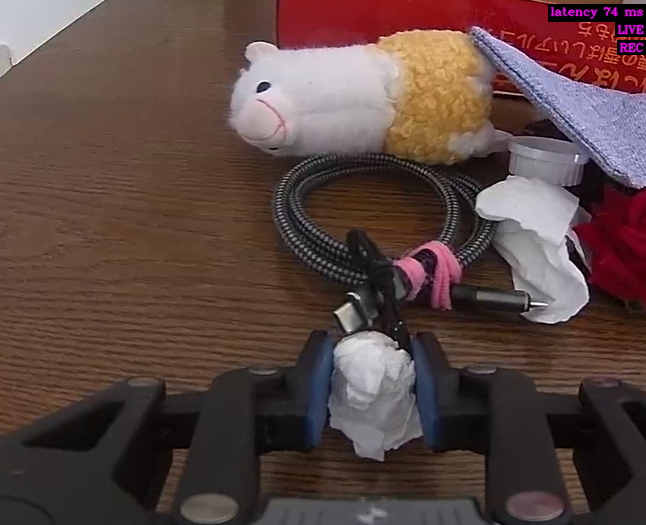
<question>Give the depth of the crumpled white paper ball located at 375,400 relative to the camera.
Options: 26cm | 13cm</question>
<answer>13cm</answer>
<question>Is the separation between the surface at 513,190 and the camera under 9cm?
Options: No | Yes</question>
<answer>No</answer>
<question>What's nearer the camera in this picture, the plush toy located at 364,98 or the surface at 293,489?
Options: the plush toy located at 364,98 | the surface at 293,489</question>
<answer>the surface at 293,489</answer>
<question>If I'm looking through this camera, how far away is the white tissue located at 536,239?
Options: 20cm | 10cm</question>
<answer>20cm</answer>
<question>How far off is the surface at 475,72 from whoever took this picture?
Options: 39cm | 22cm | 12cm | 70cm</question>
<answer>22cm</answer>
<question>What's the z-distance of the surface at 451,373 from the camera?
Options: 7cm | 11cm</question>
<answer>11cm</answer>
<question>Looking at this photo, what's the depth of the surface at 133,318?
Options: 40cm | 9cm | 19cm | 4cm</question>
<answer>19cm</answer>
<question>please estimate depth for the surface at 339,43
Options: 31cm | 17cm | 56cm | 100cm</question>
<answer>31cm</answer>
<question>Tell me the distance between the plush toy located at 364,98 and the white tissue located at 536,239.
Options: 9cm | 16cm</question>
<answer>9cm</answer>
